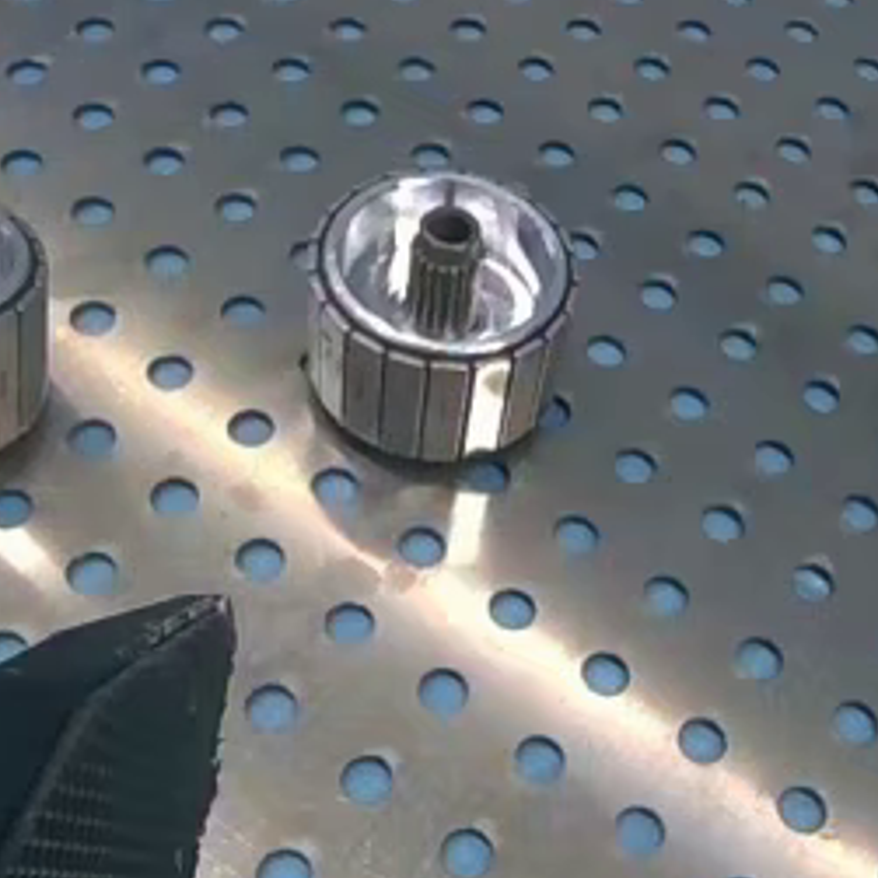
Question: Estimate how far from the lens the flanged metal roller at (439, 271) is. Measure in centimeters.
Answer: 19.1

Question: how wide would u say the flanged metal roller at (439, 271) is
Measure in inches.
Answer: 1.4

